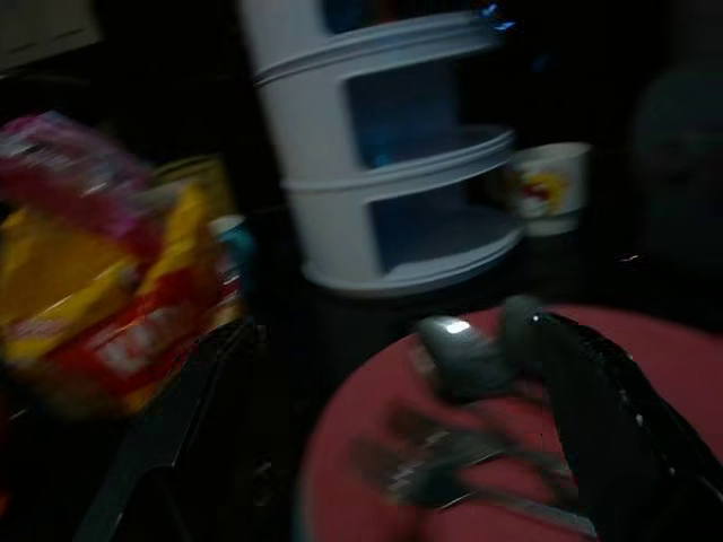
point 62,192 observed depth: 29.1cm
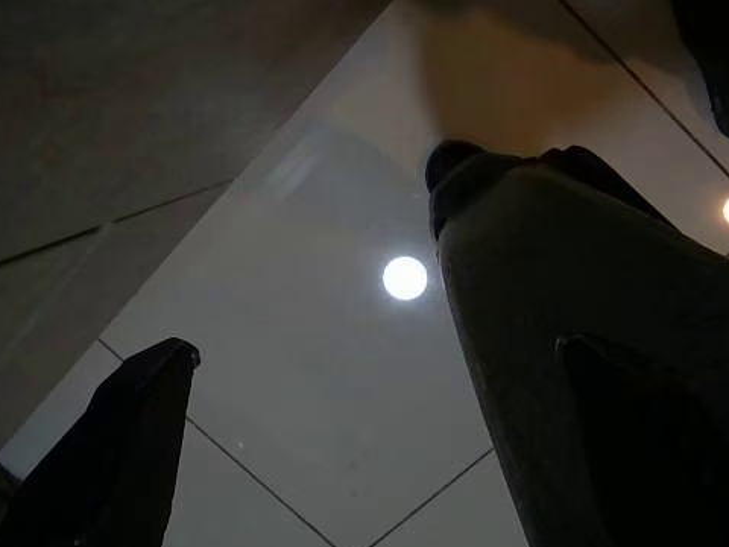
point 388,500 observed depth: 71.2cm
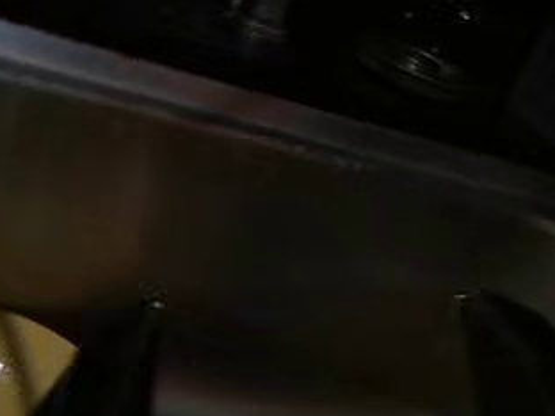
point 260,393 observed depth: 45.4cm
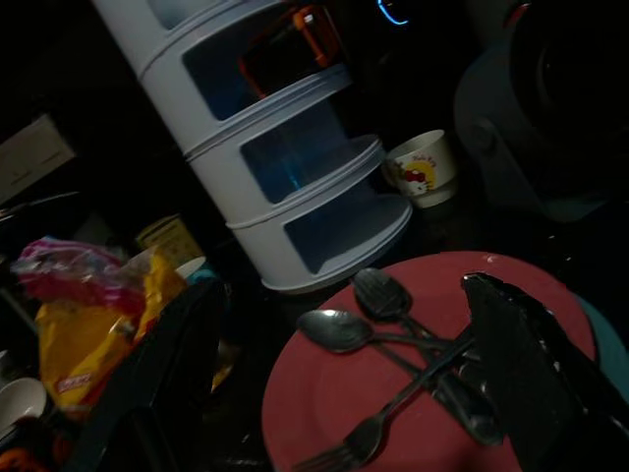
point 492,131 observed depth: 35.1cm
